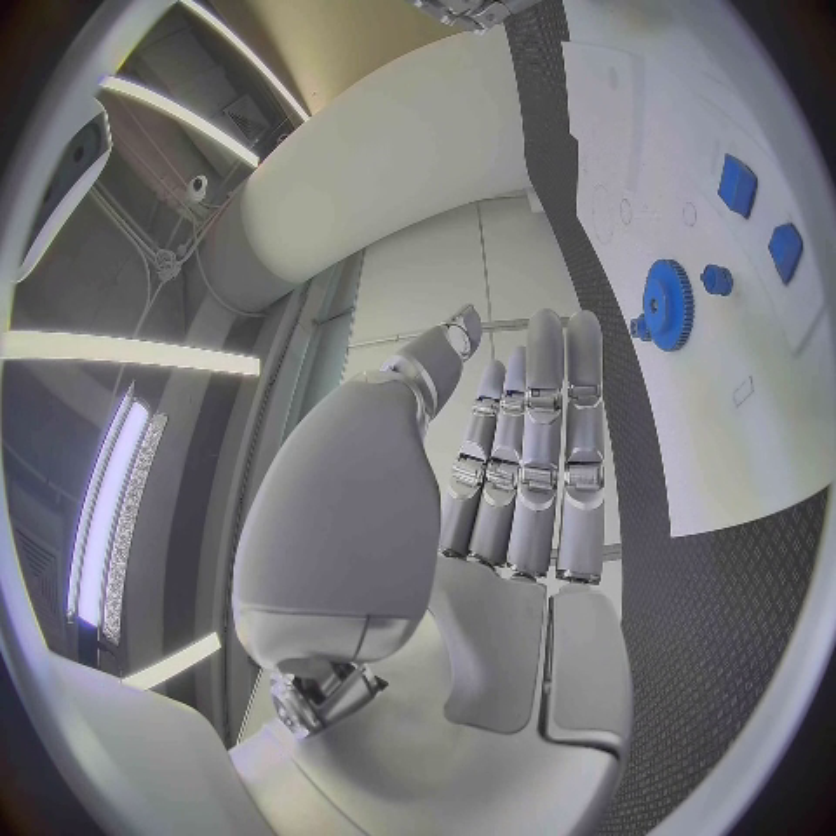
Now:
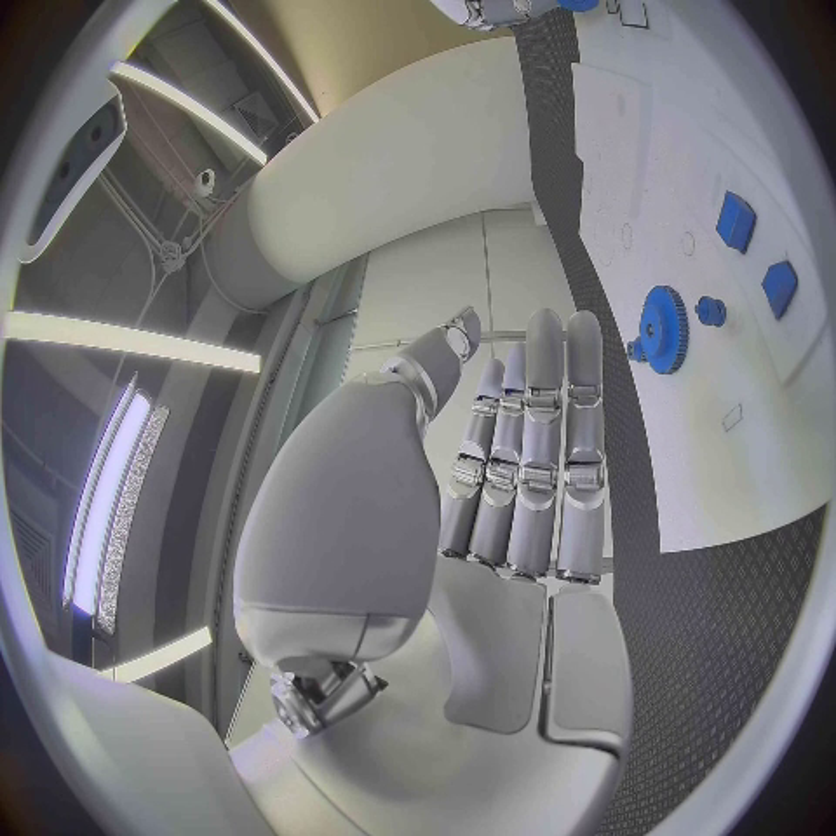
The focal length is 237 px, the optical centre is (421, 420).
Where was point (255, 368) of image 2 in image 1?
[254, 371]
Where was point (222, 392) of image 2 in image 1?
[222, 397]
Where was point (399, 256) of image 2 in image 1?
[395, 251]
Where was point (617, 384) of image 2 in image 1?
[620, 364]
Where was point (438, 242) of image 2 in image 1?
[433, 235]
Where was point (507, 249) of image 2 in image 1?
[504, 238]
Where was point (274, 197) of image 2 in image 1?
[267, 199]
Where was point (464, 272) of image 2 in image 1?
[461, 263]
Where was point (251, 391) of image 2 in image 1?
[251, 394]
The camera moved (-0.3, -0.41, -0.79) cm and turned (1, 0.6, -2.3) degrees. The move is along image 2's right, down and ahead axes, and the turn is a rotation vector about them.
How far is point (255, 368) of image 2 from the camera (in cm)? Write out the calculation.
Match in image 1: (254, 371)
Lens distortion: too large to triangulate
Estimated depth ~ 137.2 cm
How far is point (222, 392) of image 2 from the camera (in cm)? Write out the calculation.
Match in image 1: (222, 397)
Lens distortion: too large to triangulate
Estimated depth ~ 166.2 cm
